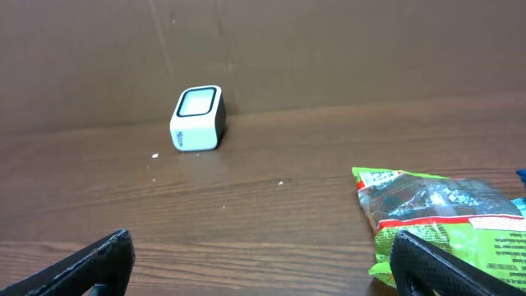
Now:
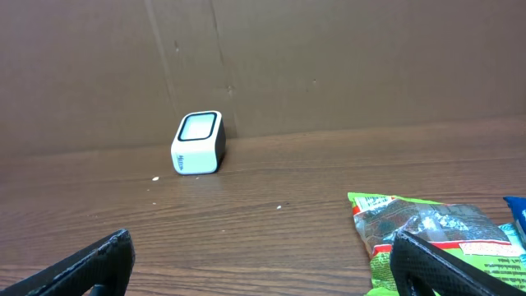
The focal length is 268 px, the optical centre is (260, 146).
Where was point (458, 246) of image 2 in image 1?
[467, 221]
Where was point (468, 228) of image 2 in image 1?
[478, 203]
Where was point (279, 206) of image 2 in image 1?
[280, 182]
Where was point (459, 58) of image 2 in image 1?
[473, 27]
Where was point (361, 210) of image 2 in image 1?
[365, 185]
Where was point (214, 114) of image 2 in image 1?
[213, 89]
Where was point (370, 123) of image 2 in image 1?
[375, 98]
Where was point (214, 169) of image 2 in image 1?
[214, 146]
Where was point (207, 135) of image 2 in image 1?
[207, 110]
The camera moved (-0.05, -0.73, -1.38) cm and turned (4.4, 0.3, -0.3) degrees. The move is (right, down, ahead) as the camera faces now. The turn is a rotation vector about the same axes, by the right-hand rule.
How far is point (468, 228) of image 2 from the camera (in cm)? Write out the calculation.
Match in image 1: (478, 203)
Lens distortion: small
Without the rotation = (478, 203) rotated by (-4.4, -0.3, 0.3) degrees = (480, 226)
Parallax in x = 480 - 468 = 12 px
Pixels from centre = 480 - 260 = 220 px
Depth = (focal length * move right - pixels from centre * move ahead) / parallax = (268 * (-0.05) - 220 * (-1.38)) / 12 = (-13.4 - (-303.6)) / 12 = 290.2 / 12 = 24.2 cm
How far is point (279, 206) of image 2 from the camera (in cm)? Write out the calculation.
Match in image 1: (280, 182)
Lens distortion: small
Without the rotation = (280, 182) rotated by (-4.4, -0.3, 0.3) degrees = (279, 203)
Parallax in y = 203 - 206 = -3 px, too small to triangulate
Depth by eye ~ 39.8 cm
